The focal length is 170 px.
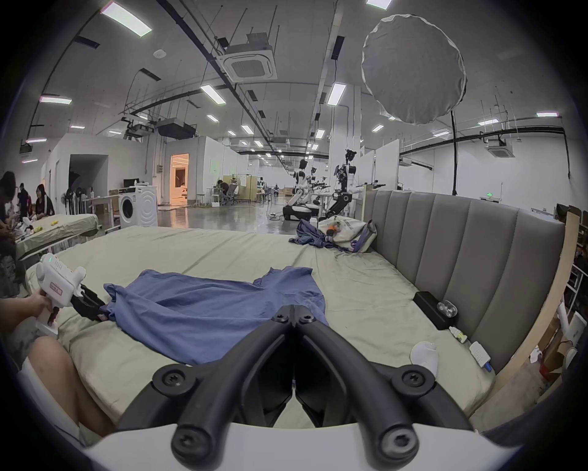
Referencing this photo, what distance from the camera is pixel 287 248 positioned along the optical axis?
0.90 metres

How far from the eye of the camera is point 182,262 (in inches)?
24.87

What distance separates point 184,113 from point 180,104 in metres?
0.48

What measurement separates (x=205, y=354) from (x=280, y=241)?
80.1 centimetres

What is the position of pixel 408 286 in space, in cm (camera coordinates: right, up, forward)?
(42.6, -18.9, 54.4)

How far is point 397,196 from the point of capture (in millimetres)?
710

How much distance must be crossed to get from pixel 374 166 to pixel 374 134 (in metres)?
5.19

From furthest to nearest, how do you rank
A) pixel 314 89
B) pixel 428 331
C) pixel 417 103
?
pixel 314 89 → pixel 417 103 → pixel 428 331

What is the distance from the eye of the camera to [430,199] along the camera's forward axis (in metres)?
0.49

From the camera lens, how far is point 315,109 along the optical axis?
5.74 meters

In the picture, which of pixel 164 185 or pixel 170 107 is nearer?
pixel 170 107

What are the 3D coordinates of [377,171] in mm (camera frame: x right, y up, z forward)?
(1614, 1239, 2981)

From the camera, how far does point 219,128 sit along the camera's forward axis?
6661 millimetres

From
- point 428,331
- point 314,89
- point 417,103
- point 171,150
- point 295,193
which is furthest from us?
point 171,150

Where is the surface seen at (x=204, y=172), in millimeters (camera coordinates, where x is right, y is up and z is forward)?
(-3714, 2629, 6306)

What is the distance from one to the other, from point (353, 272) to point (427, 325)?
360 millimetres

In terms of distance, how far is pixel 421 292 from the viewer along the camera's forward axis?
44.7 cm

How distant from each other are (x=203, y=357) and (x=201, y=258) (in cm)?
52.2

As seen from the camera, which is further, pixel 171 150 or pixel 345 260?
pixel 171 150

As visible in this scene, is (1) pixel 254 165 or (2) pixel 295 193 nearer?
(2) pixel 295 193

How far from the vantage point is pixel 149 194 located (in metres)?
2.40

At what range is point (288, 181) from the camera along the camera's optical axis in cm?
757.0

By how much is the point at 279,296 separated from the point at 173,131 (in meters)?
8.05
